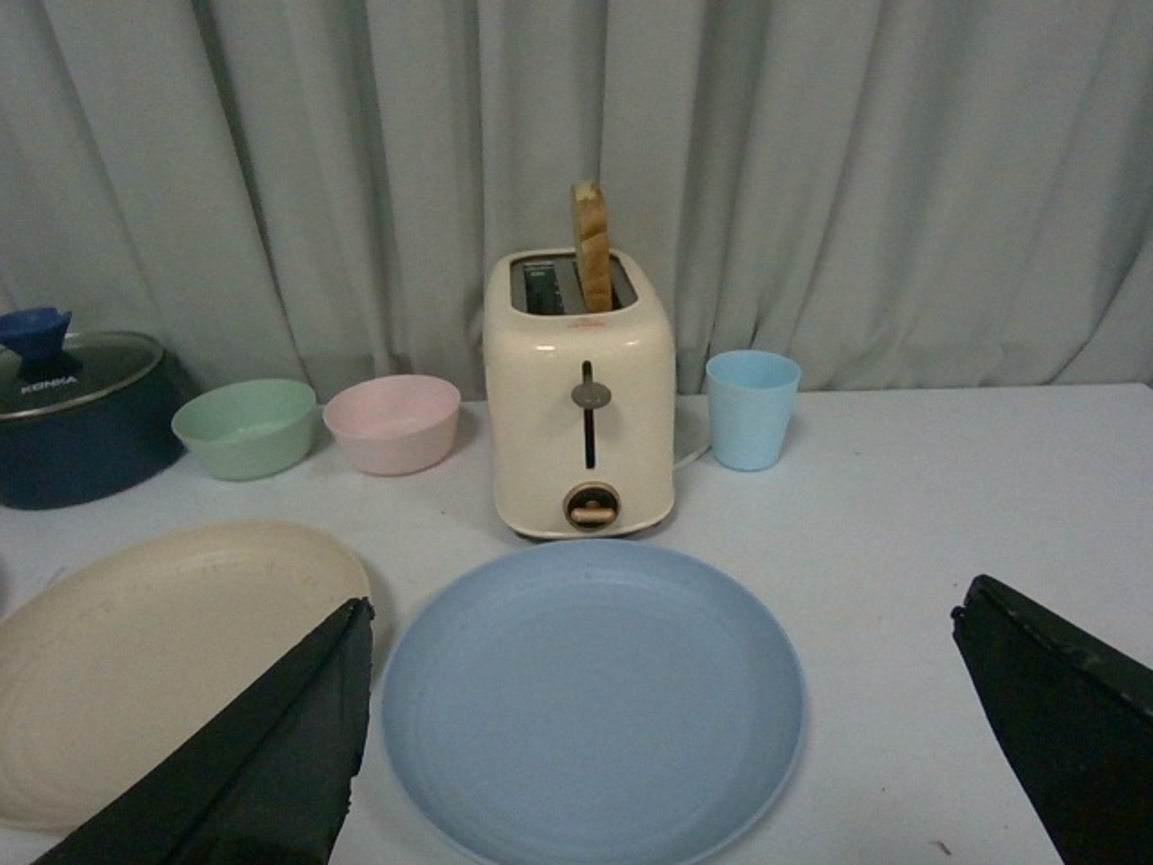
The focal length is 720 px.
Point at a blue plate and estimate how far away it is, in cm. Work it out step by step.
Pixel: (595, 705)
Opposite edges: (382, 702), (804, 702)
Size in pixels = 804 - 382 = 422 px
Physical size ≈ 22.0 cm
Distance = focal length × physical size / size in pixels = 720 × 22.0 / 422 = 37.5 cm
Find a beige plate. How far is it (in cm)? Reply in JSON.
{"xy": [164, 658], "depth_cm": 43.2}
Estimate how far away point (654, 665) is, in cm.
41.3
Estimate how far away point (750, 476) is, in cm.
59.4
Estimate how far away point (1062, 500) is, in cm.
55.9
